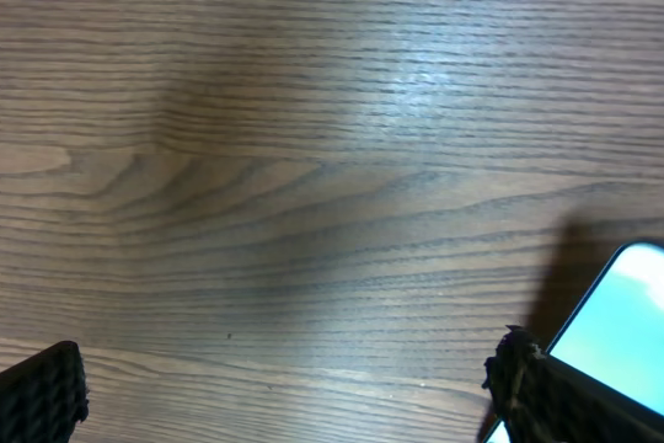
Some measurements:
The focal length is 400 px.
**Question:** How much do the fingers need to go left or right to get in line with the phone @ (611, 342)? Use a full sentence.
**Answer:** The side offset from the fingertips to the phone @ (611, 342) works out to 17.5 centimetres right.

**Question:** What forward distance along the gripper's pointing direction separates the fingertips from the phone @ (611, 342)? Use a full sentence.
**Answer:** For the fingertips to be even with the phone @ (611, 342), the arm must advance 8.8 centimetres.

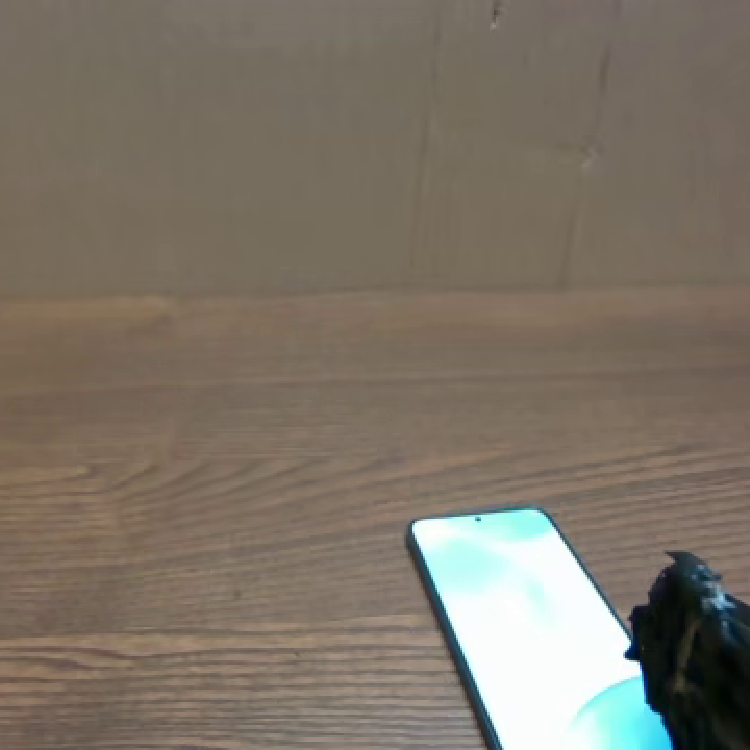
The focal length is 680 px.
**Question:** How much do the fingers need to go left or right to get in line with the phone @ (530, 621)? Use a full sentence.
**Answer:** The side offset from the fingertips to the phone @ (530, 621) works out to 11.1 centimetres right.

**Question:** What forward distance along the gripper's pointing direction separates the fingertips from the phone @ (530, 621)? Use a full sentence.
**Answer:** For the fingertips to be even with the phone @ (530, 621), the arm must advance 14.8 centimetres.

